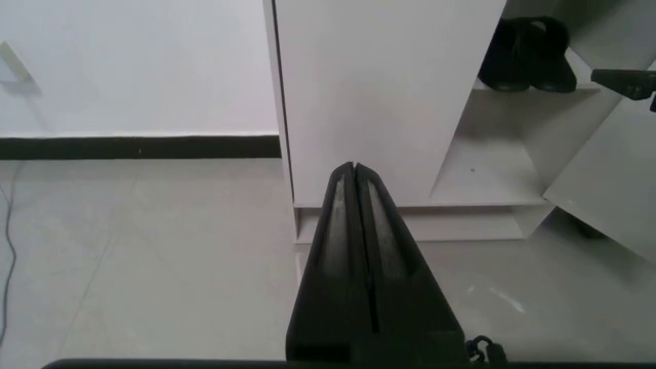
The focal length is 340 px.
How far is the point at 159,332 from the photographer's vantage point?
0.52 metres

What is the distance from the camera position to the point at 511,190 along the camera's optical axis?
0.54m

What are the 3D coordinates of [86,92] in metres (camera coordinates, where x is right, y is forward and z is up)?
(-0.436, 0.602, 0.171)

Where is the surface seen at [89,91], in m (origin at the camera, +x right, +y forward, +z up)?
(-0.430, 0.600, 0.172)

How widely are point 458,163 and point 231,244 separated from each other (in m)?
0.42

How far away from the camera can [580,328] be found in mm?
542

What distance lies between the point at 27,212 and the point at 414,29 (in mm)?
755

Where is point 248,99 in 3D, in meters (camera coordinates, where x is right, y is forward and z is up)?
(-0.148, 0.622, 0.162)

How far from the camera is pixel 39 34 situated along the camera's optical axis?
1.731ft

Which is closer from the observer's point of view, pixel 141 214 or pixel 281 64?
pixel 281 64

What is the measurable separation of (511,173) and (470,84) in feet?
0.85

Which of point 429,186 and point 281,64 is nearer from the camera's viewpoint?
point 281,64

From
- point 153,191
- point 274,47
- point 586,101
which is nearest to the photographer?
point 274,47

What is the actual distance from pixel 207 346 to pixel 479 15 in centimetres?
54.7

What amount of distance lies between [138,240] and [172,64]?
31.7cm

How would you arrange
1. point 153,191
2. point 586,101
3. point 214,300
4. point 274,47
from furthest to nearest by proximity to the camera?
point 153,191
point 214,300
point 586,101
point 274,47

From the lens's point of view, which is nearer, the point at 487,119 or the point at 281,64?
the point at 281,64

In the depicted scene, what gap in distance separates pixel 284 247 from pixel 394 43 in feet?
1.31

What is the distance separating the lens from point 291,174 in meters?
0.46

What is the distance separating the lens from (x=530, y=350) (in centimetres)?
52.0

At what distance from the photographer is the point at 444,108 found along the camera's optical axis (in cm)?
38.2

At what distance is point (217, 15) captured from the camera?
1.685ft

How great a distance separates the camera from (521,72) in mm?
419
